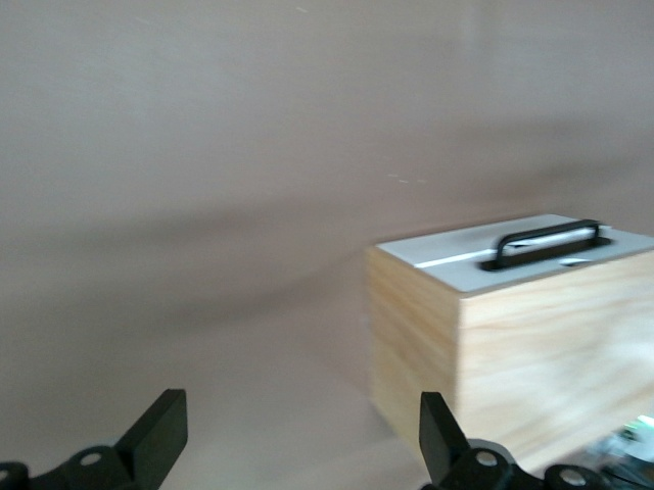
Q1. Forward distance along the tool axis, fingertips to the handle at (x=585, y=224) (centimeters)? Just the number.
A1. 30.0

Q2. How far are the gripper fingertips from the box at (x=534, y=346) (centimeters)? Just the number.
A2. 33.7

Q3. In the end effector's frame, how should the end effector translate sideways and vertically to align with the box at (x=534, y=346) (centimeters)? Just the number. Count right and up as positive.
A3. 22.4, -6.1

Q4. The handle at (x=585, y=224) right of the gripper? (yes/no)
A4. Yes.

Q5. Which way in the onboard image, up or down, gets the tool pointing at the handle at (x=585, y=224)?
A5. up

